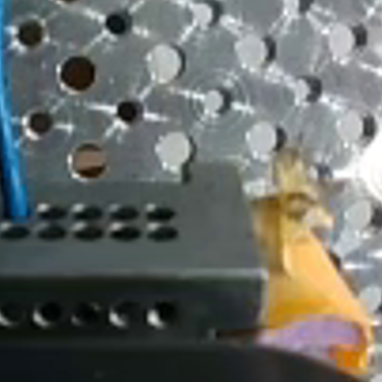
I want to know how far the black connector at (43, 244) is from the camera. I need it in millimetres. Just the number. 111
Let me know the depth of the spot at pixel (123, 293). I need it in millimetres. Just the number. 108
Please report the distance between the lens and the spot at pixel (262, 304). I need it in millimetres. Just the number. 113
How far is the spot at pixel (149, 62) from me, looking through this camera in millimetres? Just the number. 253
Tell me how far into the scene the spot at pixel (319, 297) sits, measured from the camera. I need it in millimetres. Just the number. 116
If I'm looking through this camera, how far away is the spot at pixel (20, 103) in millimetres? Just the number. 249
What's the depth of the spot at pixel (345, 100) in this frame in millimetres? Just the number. 259
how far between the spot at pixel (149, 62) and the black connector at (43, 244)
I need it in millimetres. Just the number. 146
